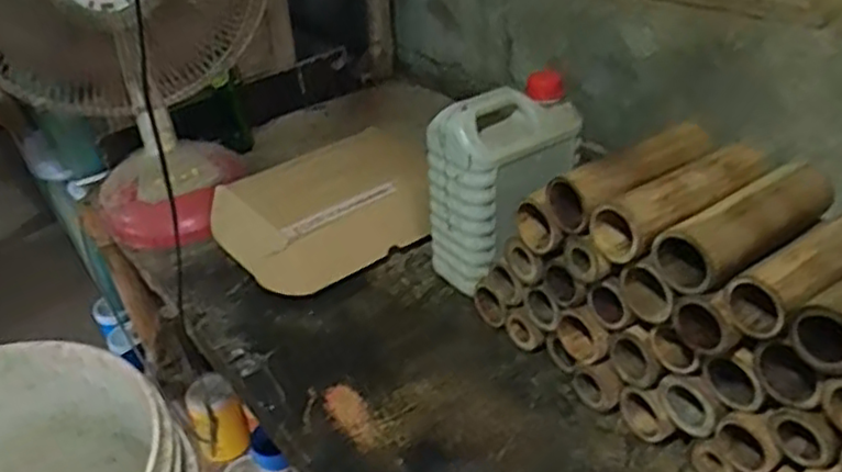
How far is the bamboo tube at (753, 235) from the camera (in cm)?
60.1
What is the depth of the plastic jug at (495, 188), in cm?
86.0
